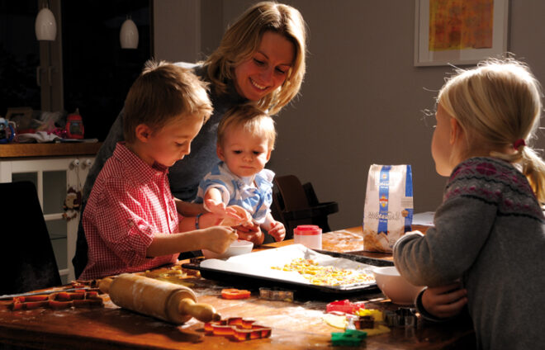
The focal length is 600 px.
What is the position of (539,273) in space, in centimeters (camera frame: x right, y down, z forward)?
(44, 16, 101)

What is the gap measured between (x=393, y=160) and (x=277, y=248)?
8.27ft

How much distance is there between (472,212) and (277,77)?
1123 millimetres

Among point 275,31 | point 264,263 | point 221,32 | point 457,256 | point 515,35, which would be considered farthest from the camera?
point 221,32

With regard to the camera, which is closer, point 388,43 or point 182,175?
point 182,175

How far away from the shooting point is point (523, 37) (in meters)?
3.46

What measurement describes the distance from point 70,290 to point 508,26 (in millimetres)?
3069

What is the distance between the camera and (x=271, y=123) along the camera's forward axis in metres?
1.98

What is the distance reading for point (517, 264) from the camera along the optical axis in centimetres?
101

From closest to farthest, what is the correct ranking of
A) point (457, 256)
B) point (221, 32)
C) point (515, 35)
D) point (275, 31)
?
point (457, 256) → point (275, 31) → point (515, 35) → point (221, 32)

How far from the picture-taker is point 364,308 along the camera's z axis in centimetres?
115

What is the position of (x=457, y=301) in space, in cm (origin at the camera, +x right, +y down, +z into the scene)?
(33, 22, 107)

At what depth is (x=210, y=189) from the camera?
1856mm

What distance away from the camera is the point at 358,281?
131 cm

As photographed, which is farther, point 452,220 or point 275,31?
point 275,31

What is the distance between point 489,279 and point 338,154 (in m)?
3.20

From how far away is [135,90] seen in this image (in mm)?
1658

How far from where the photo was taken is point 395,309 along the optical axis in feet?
3.80

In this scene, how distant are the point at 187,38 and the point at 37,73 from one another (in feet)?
4.34

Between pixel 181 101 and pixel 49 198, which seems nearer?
pixel 181 101

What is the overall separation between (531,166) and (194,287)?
730 mm

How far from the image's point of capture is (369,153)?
13.3 ft

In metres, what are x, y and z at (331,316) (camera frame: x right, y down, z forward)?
(0.11, 0.25, 1.08)
